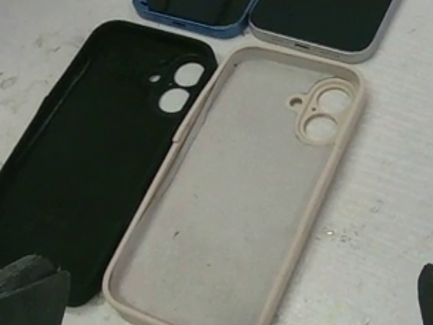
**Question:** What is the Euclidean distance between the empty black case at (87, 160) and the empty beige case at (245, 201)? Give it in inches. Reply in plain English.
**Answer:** Between the empty black case at (87, 160) and the empty beige case at (245, 201), the distance is 3.3 in.

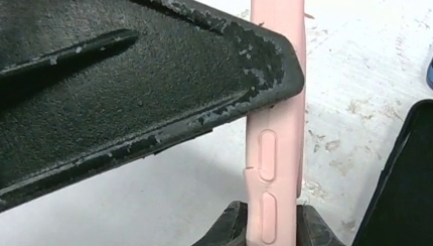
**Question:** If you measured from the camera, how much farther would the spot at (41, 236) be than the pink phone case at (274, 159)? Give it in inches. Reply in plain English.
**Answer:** The front-to-back separation from the pink phone case at (274, 159) back to the spot at (41, 236) is 9.1 in.

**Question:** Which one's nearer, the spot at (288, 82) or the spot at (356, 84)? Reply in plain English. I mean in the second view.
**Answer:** Of the spot at (288, 82) and the spot at (356, 84), the lower depth value goes to the spot at (288, 82).

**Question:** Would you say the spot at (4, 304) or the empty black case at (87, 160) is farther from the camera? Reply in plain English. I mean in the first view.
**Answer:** For the spot at (4, 304) versus the empty black case at (87, 160), the deeper object is the empty black case at (87, 160).

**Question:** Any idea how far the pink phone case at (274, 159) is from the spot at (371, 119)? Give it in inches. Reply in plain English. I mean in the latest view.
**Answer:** Going straight from the pink phone case at (274, 159) to the spot at (371, 119) covers 8.5 in.

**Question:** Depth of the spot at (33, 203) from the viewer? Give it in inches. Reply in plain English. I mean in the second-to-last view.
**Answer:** The scene depth at the spot at (33, 203) is 12.1 in.

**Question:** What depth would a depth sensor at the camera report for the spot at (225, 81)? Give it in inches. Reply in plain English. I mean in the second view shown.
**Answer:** The spot at (225, 81) has a depth from the camera of 3.6 in.

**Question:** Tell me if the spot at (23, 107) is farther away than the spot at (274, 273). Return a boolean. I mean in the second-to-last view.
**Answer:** true

